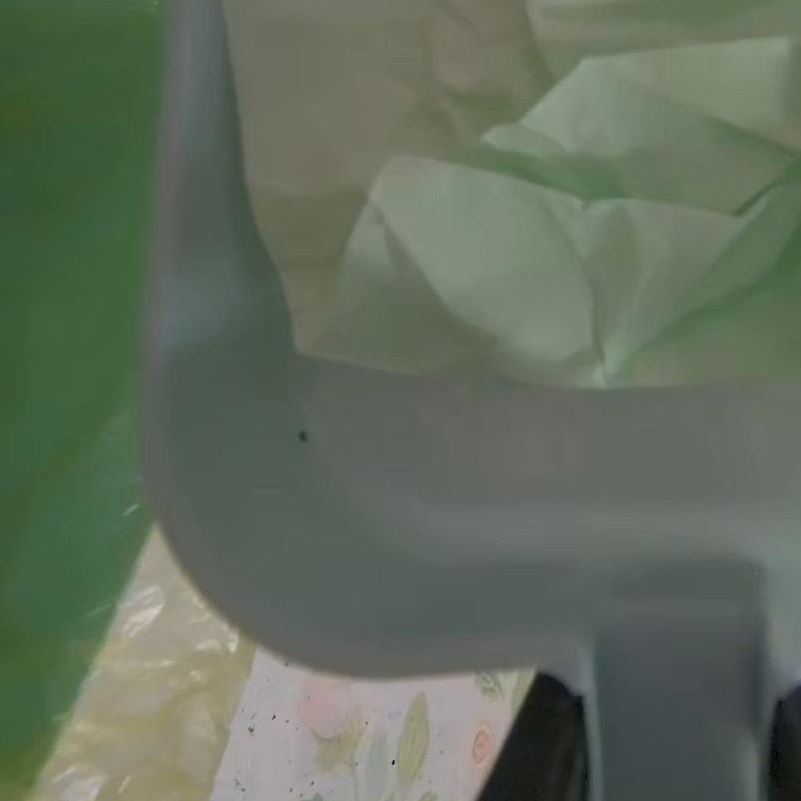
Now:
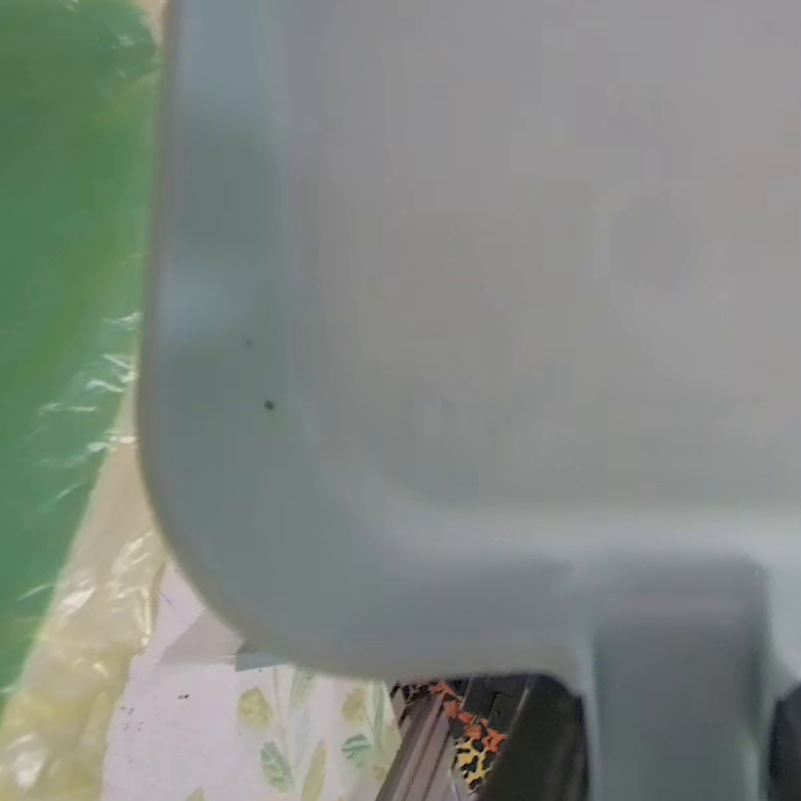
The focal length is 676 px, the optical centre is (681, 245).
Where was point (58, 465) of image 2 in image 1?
[122, 482]
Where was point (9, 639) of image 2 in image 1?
[70, 662]
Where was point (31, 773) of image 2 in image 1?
[88, 799]
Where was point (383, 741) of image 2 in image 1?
hidden
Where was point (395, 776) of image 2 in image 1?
hidden
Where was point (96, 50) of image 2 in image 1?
hidden
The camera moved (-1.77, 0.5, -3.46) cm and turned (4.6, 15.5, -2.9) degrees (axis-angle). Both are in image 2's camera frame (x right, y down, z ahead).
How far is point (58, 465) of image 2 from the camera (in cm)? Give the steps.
Match in image 1: (122, 482)
Lens distortion: small, but non-square pixels can throw off triangulation
Estimated depth ≈ 12.2 cm
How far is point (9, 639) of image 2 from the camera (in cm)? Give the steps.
Match in image 1: (70, 662)
Lens distortion: small, but non-square pixels can throw off triangulation
Estimated depth ≈ 10.6 cm
